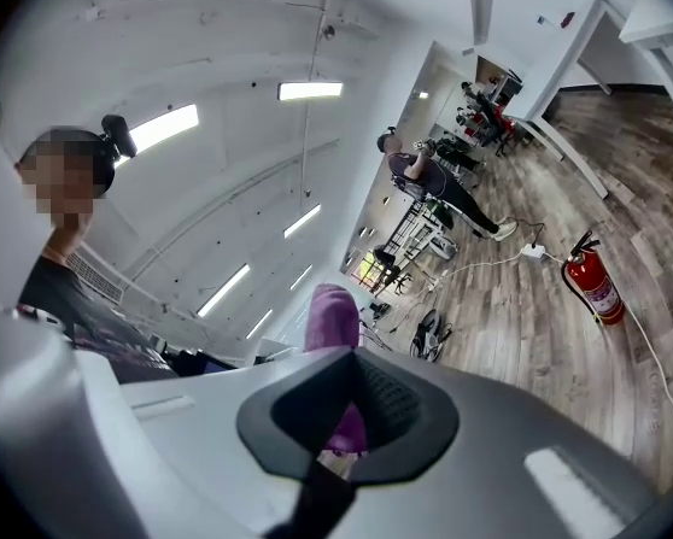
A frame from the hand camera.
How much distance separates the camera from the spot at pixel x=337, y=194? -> around 525.2 centimeters
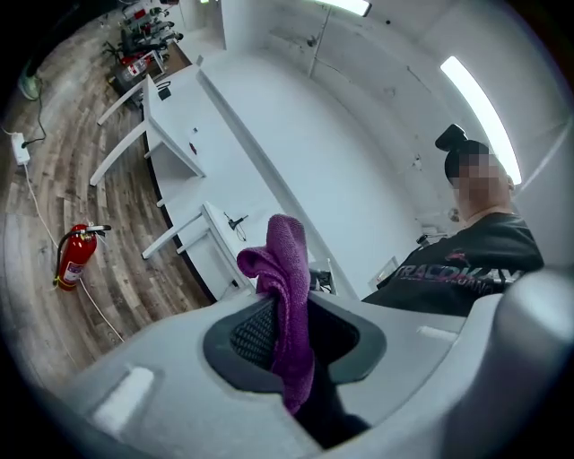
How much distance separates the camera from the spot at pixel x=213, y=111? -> around 152.7 centimeters
